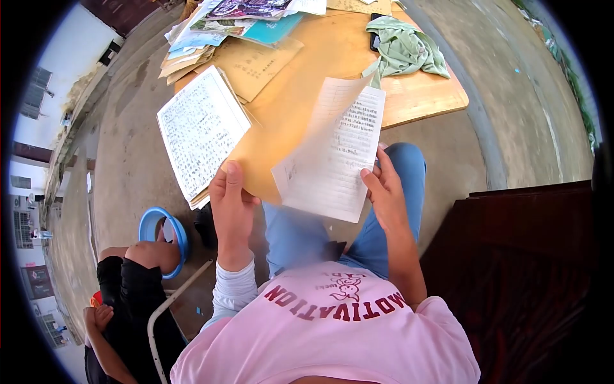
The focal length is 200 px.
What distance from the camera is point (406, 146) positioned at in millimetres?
386

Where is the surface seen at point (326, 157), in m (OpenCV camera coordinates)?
(0.030, -0.058, 0.313)

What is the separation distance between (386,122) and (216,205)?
0.312m

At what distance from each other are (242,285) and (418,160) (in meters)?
0.431

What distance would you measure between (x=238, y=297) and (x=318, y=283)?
0.474ft

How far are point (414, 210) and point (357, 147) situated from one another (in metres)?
0.196

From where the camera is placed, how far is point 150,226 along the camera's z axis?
0.808 meters

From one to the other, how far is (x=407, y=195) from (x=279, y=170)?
0.947 ft

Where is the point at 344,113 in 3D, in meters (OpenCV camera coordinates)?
(0.063, -0.138, 0.316)

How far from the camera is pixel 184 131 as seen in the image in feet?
1.111

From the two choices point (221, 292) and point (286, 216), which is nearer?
point (221, 292)

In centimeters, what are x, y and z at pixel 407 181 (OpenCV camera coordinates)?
(20.7, -2.5, 36.9)

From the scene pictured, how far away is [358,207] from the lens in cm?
32.6

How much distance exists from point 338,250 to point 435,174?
0.644 m

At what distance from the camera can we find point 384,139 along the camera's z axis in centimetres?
88.1

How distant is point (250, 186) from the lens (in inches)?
9.54

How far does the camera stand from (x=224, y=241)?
243 mm

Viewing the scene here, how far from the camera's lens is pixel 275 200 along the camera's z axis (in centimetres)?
26.7

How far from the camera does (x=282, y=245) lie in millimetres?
464
